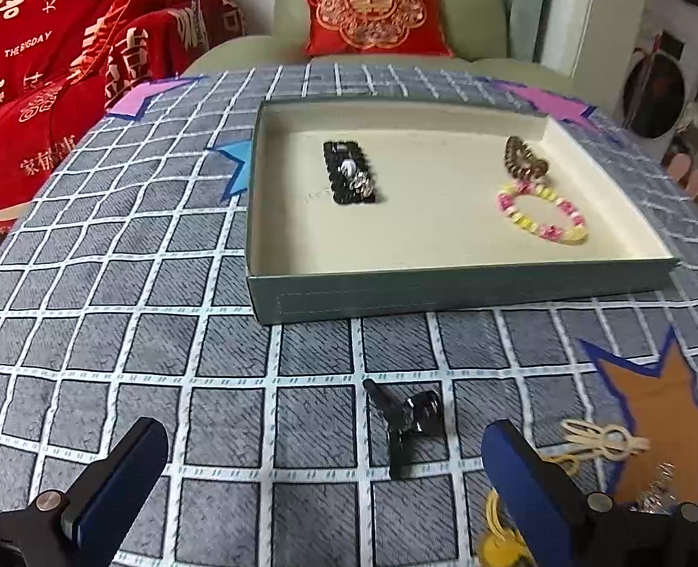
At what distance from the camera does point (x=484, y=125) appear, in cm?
32.9

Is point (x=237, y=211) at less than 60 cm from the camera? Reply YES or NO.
YES

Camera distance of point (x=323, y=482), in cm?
13.3

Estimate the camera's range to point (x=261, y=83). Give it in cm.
41.6

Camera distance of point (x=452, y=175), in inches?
10.9

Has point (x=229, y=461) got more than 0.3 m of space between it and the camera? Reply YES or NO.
NO

